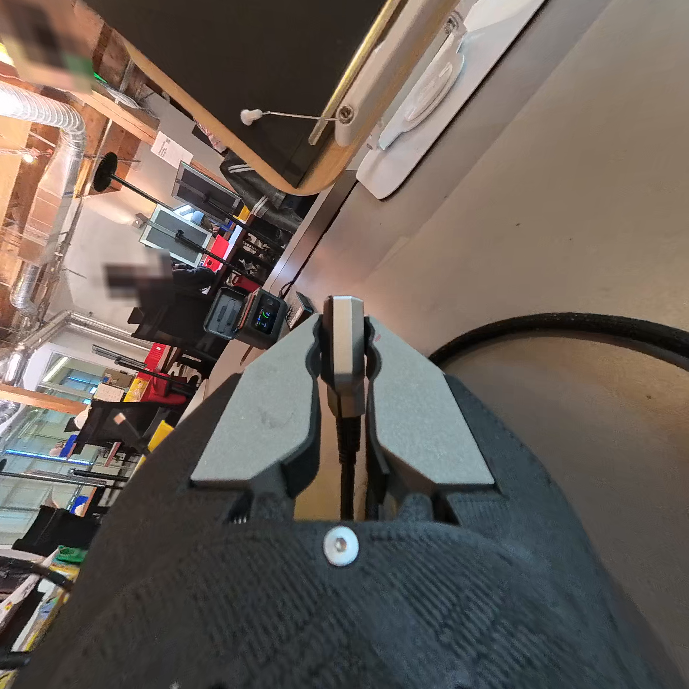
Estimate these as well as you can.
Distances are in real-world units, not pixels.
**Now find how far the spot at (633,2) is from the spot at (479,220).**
I get 0.142 m.

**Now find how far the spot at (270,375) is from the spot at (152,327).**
I get 2.140 m.

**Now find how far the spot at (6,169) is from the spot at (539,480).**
I get 5.969 m.

